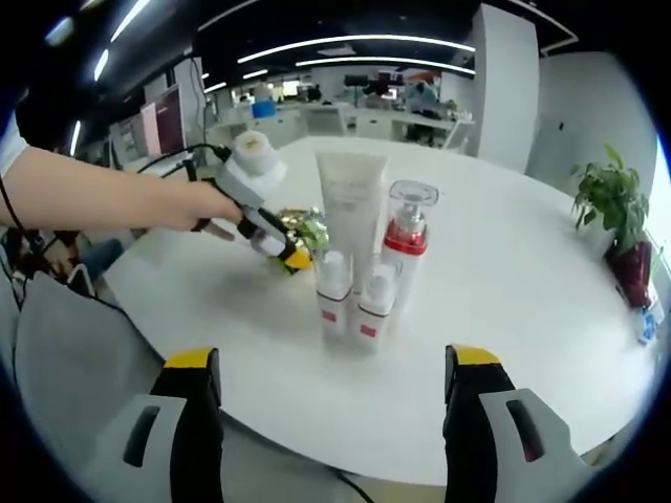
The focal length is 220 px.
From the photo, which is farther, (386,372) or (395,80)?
(395,80)

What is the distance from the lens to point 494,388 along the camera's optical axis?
5.4 centimetres

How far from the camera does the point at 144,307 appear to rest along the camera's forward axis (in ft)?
0.91

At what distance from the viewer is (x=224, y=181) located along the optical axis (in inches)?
8.41

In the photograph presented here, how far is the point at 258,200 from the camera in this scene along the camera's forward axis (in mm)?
239

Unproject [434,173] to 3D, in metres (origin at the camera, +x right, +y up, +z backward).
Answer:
(0.339, 0.262, -0.646)

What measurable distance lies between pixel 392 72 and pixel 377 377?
188.39 inches

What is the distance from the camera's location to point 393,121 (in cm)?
200.4

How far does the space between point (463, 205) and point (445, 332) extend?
372 millimetres

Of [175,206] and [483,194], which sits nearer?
[175,206]

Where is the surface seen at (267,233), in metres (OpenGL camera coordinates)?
(-0.078, 0.024, -0.265)

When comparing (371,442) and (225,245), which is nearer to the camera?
(371,442)

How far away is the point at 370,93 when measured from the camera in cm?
349.5

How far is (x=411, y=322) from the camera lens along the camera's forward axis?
255 mm

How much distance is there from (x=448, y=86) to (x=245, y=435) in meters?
4.94

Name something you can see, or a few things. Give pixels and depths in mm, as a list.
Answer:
- tall white tube [351,210]: 193 mm
- red-collared pump bottle [407,243]: 174 mm

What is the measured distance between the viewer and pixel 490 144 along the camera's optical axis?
1872mm

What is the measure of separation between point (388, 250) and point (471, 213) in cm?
40.0
